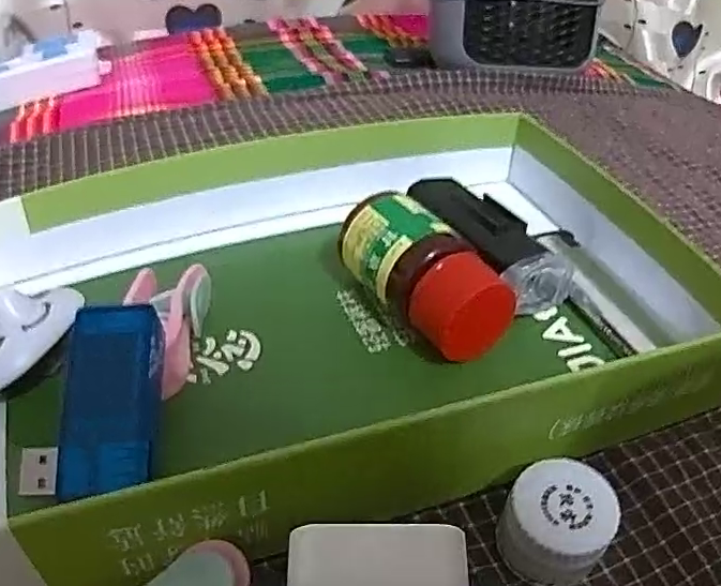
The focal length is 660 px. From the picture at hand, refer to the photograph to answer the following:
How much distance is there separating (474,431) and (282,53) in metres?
0.386

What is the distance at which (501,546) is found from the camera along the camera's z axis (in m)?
0.144

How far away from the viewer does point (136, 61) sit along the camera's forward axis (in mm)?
447

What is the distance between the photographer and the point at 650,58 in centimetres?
60.4

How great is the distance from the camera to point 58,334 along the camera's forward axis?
17.4 cm

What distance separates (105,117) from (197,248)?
169mm

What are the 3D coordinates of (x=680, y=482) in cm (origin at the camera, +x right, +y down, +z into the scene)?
(9.0, 5.0, 16.3)

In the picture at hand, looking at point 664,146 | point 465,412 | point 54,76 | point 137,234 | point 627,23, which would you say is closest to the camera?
point 465,412

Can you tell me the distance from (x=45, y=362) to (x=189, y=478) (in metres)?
0.090

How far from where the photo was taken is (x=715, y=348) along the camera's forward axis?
161 mm

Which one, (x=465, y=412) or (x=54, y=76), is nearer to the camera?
(x=465, y=412)

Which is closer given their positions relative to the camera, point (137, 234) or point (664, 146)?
point (137, 234)

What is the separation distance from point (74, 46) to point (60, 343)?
1.046 ft

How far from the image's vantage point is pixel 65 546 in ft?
0.369

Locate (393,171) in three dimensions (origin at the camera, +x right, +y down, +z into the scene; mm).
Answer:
(13, -50, 265)

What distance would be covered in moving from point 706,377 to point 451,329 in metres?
0.075

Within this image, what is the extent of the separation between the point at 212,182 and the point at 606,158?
211mm

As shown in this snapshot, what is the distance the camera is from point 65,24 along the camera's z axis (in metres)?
0.467

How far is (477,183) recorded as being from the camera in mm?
283

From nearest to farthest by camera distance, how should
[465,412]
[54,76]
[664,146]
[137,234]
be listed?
[465,412], [137,234], [664,146], [54,76]

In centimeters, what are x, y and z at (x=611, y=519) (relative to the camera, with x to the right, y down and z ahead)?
(5.8, 5.0, 13.6)

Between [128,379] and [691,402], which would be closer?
[128,379]

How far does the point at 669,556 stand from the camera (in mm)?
146
